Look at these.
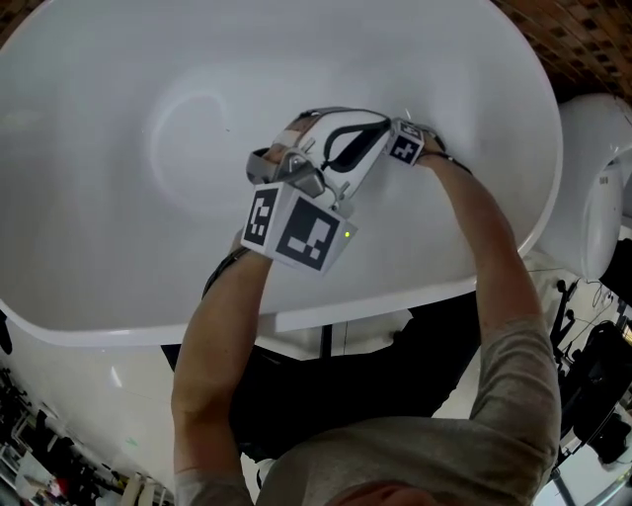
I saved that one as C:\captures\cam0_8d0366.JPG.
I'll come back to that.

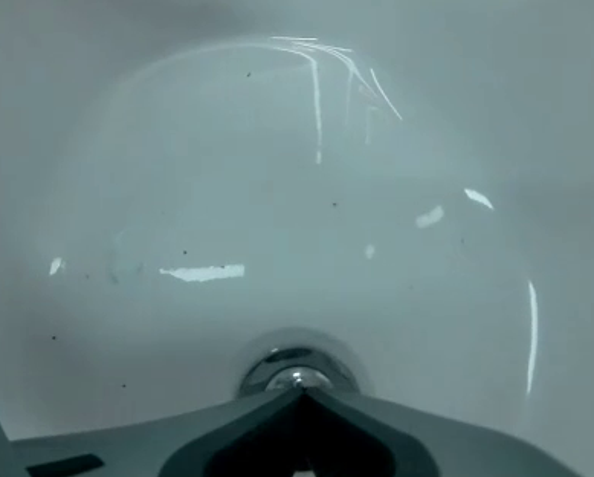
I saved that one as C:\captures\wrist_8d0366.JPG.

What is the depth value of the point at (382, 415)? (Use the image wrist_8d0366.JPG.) 6.8 centimetres
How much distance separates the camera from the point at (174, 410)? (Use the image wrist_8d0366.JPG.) 15.6 centimetres
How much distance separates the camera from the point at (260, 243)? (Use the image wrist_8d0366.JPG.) 19.8 centimetres
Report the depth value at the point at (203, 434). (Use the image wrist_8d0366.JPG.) 5.4 centimetres
